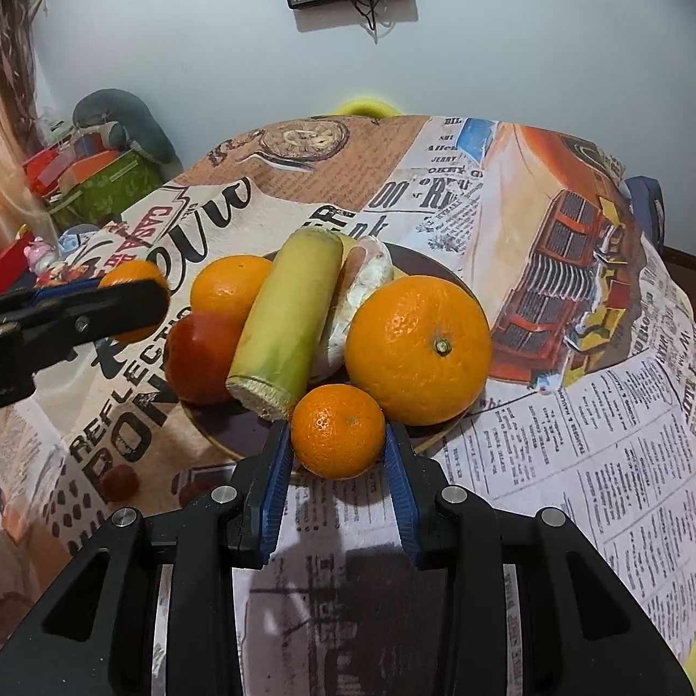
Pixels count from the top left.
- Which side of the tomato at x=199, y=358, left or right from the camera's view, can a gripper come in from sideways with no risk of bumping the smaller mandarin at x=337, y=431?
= left
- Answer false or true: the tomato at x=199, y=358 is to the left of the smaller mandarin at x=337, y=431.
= true
